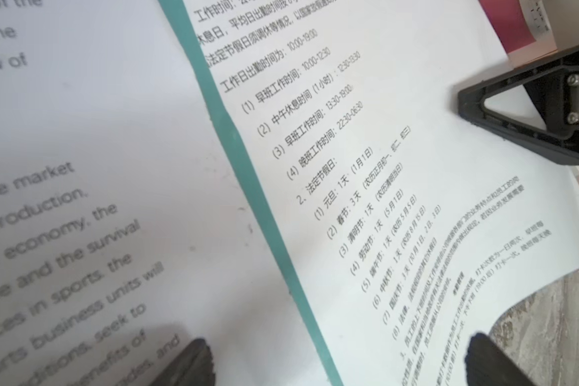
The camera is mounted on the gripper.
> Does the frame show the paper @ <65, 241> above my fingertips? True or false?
True
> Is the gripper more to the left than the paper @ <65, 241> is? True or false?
False
